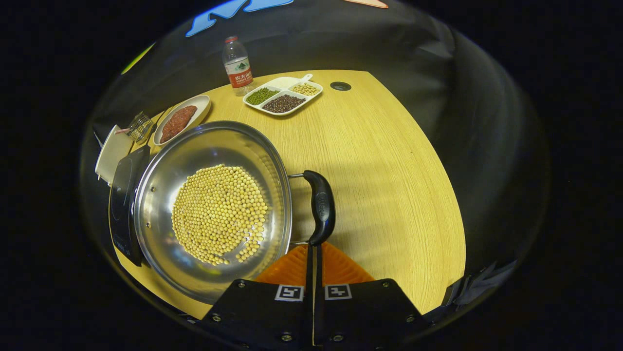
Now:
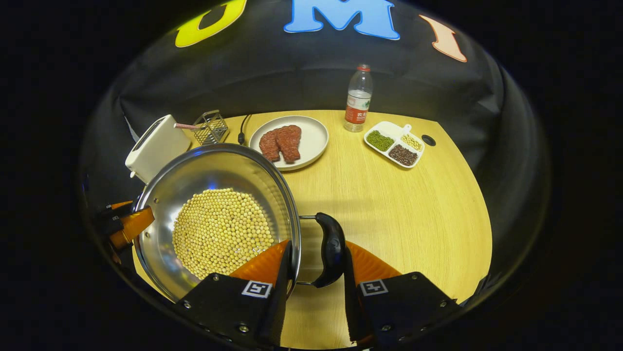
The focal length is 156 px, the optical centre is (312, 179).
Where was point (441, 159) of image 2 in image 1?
[353, 102]
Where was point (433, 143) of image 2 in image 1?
[347, 88]
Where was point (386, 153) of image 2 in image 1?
[260, 105]
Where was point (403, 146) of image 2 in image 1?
[291, 95]
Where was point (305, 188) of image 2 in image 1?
hidden
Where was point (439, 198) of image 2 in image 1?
[332, 145]
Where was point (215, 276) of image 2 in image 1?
on the gripper
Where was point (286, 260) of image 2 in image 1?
on the gripper
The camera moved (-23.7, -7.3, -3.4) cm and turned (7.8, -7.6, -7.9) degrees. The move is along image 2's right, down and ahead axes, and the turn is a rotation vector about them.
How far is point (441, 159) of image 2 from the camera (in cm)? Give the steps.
Same point in image 1: (353, 102)
Lens distortion: too large to triangulate
Depth ≈ 35.3 cm
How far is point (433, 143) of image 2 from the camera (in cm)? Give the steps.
Same point in image 1: (347, 88)
Lens distortion: too large to triangulate
Depth ≈ 39.7 cm
